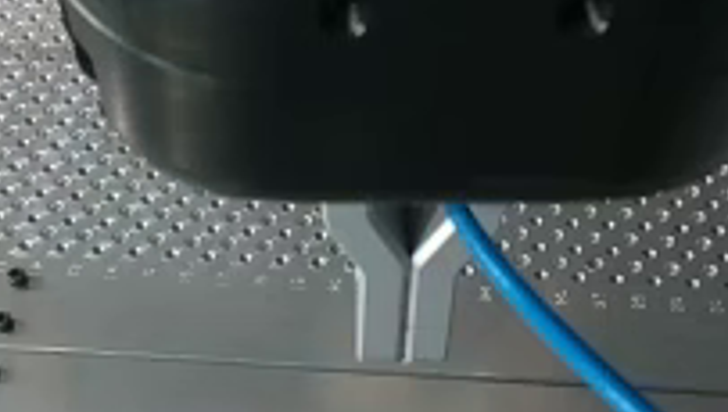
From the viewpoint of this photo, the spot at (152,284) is 56.9 centimeters away.
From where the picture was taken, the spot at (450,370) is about 54.0 centimeters away.
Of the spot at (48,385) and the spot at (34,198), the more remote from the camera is the spot at (34,198).
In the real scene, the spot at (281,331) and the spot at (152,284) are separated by 7.5 centimeters, point to point.
